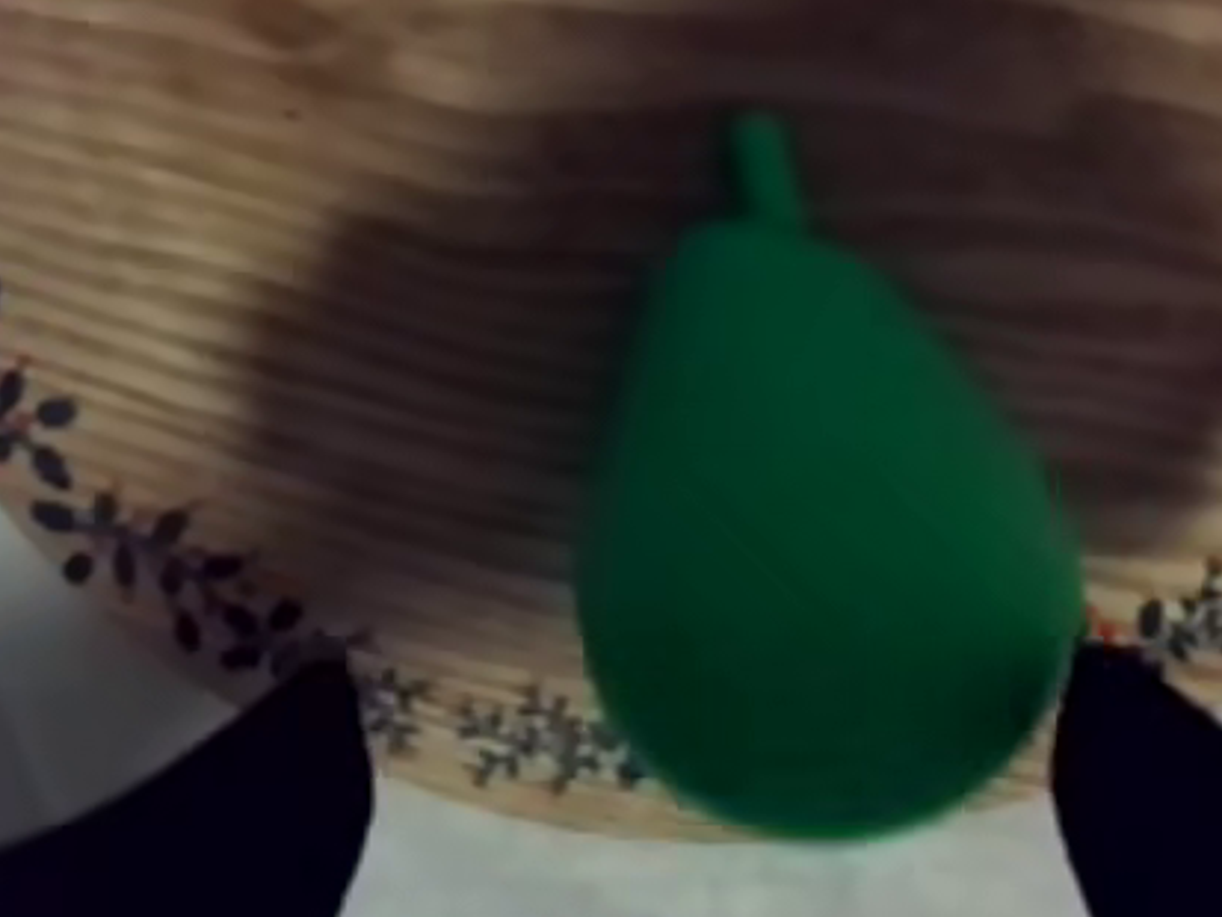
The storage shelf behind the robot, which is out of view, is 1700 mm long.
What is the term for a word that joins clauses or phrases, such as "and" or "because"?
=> Such a word is called a conjunction.
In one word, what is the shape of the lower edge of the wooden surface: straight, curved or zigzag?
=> Curved
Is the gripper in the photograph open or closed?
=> It is open.
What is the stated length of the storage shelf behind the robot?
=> 1700 mm
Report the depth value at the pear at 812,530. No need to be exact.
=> About 0.13 m.
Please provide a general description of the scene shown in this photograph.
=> A green, pear-like object with a short stem rests on a wooden surface decorated with a border of dark leaves. The dark tips of a gripper appear at the bottom of the view, and a broad shadow falls across the wood. A pale surface is visible beyond the edge of the wood.
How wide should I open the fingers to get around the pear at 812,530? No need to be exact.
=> About 0.06 m.
